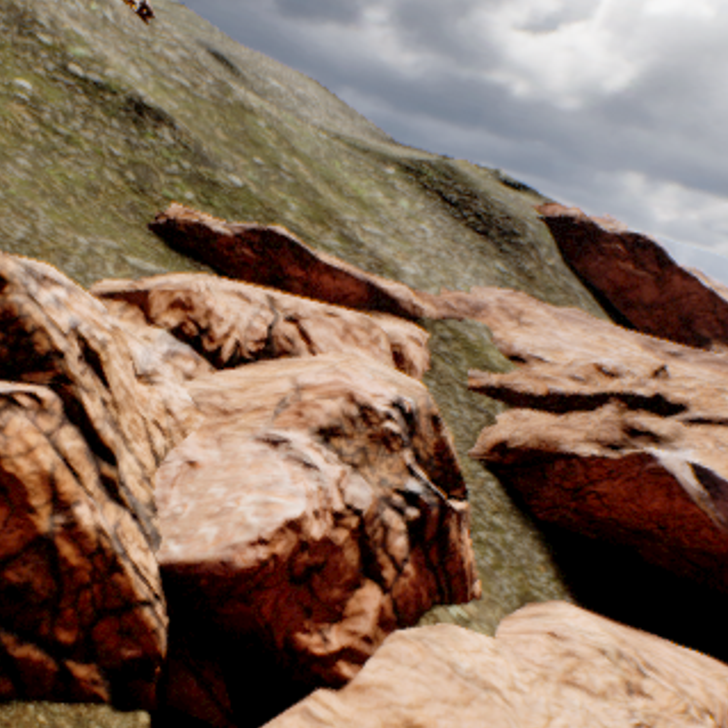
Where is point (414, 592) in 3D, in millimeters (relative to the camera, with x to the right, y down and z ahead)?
(1641, 7731, 24377)

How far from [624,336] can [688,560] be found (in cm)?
2860

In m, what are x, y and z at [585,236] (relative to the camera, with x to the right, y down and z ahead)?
(21.04, -11.74, 82.22)

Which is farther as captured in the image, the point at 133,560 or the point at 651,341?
the point at 651,341

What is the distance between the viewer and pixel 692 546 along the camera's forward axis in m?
37.6

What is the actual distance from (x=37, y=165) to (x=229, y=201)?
13.4 m

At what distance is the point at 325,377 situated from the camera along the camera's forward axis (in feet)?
93.4

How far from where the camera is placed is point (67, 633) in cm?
1647

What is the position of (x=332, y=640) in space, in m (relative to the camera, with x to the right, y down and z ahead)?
(-0.93, 8.29, 21.06)

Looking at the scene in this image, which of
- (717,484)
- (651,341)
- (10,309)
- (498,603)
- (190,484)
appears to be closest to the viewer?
(10,309)

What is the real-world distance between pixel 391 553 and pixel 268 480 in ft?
15.9

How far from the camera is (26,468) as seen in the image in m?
16.8

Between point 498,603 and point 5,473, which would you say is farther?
point 498,603

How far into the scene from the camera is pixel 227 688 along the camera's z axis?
19.5 m

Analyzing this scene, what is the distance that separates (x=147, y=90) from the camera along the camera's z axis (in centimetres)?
5553

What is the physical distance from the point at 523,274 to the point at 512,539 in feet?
129

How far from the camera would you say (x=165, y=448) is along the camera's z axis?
24074 millimetres

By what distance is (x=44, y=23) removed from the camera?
51939mm

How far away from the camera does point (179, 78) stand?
204 feet

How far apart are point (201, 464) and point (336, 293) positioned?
22503mm

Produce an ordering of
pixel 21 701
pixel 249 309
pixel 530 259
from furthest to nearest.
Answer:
pixel 530 259, pixel 249 309, pixel 21 701

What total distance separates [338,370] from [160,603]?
1293cm

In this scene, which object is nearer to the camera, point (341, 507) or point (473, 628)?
point (341, 507)
